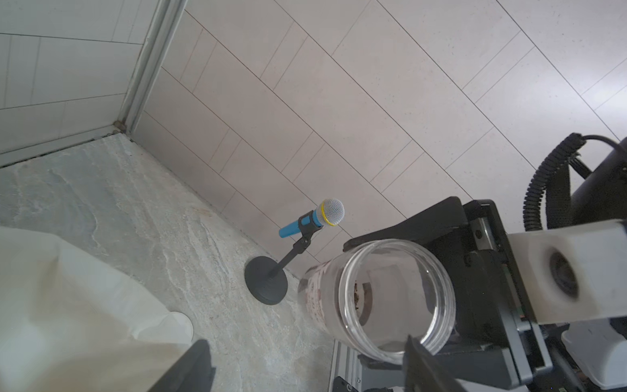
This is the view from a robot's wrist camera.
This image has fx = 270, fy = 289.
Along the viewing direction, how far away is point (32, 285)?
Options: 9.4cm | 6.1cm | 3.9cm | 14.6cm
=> 14.6cm
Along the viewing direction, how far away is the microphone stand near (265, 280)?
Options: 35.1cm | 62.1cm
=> 62.1cm
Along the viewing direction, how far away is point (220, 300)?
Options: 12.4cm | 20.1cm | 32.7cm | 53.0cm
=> 53.0cm
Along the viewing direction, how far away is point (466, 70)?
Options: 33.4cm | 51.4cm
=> 51.4cm
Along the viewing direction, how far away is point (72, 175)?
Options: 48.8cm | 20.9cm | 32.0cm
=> 48.8cm
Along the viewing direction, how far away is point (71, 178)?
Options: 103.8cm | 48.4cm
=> 48.4cm
